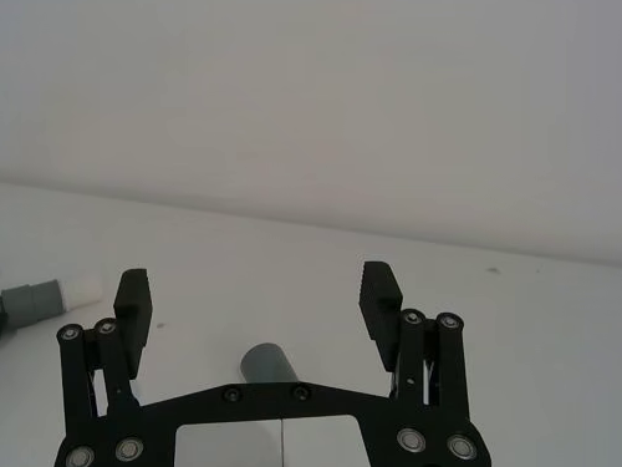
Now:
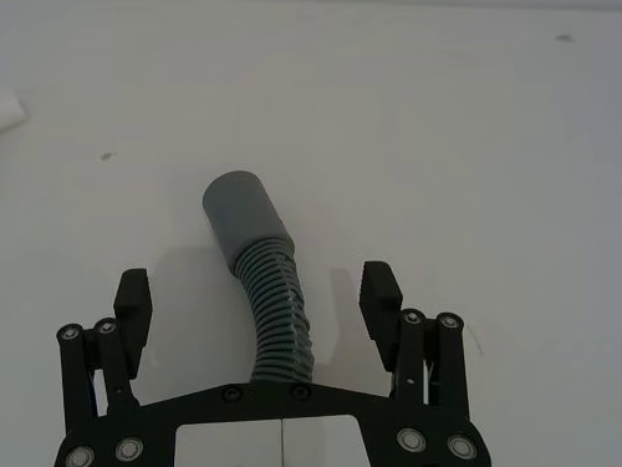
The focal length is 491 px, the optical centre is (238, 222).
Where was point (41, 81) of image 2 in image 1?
[109, 269]
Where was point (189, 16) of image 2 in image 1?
[221, 231]
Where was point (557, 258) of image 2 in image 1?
[499, 429]
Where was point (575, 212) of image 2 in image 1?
[509, 396]
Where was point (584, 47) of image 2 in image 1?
[506, 278]
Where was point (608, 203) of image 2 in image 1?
[532, 391]
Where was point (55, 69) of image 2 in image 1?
[119, 260]
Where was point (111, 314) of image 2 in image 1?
hidden
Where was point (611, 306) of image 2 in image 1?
out of view
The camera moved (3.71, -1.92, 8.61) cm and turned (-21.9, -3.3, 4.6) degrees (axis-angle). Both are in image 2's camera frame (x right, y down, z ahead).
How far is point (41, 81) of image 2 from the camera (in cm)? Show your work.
In image 1: (109, 269)
Lens distortion: small
Without the rotation = (109, 269) rotated by (21.9, 3.3, -4.6) degrees = (132, 88)
Shift in x = 132 − 41 = 91 px
Pixels from centre = 132 − 238 = -106 px
Depth = (focal length × move right − pixels from centre × move ahead) / shift = (491 × 3.71 − (-106) × 8.61) / 91 = (1821.61 − (-912.66)) / 91 = 2734.27 / 91 = 30.0 cm
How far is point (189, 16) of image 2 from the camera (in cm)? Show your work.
In image 1: (221, 231)
Lens distortion: small
Without the rotation = (221, 231) rotated by (21.9, 3.3, -4.6) degrees = (242, 35)
Shift in x = 242 − 189 = 53 px
Pixels from centre = 242 − 238 = 4 px
Depth = (focal length × move right − pixels from centre × move ahead) / shift = (491 × 3.71 − 4 × 8.61) / 53 = (1821.61 − 34.44) / 53 = 1787.17 / 53 = 33.7 cm
